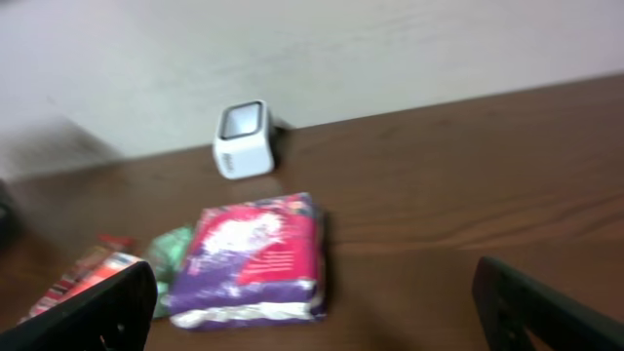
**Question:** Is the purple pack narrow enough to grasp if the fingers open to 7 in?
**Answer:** yes

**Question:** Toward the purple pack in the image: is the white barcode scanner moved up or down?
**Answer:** down

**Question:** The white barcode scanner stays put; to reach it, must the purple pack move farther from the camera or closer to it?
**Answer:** farther

